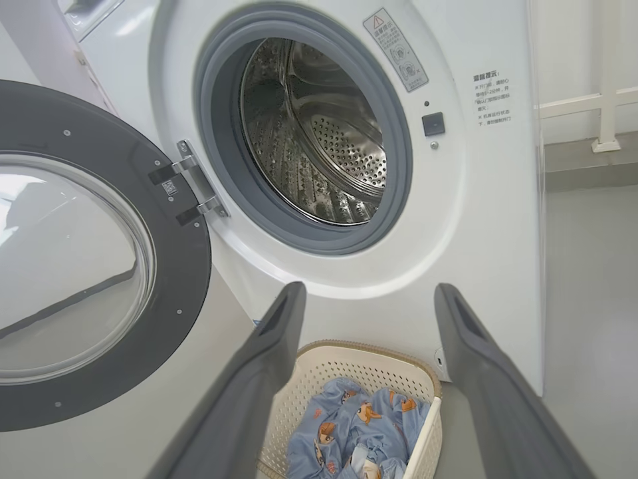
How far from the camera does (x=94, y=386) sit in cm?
52.3

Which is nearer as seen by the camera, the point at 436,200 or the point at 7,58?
the point at 436,200

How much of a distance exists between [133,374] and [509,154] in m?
0.624

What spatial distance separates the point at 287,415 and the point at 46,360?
371mm

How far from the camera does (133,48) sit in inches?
19.33

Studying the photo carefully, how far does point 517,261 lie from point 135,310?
0.552m

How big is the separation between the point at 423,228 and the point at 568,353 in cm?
39.7

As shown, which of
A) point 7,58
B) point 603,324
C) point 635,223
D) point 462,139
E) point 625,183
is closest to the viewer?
point 462,139

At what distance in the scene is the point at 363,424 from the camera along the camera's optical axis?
19.61 inches

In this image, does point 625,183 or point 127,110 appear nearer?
point 127,110

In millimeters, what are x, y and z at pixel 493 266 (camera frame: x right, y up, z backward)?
(214, -32, -379)

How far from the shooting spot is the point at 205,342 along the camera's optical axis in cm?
102.2

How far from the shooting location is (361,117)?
2.490 ft

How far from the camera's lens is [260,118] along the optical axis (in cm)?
65.9

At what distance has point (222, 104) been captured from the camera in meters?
0.527

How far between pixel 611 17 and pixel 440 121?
957 millimetres

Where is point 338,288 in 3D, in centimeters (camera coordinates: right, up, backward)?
(3.3, -8.6, -57.1)

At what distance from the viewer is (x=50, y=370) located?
49.8 centimetres

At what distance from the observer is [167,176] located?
0.553 meters

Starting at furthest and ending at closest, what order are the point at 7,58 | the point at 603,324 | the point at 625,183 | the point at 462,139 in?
1. the point at 7,58
2. the point at 625,183
3. the point at 603,324
4. the point at 462,139

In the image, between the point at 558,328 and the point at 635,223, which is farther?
the point at 635,223

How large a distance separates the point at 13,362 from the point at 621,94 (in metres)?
1.511

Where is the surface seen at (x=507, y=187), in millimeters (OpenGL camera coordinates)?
(196, 55, -325)
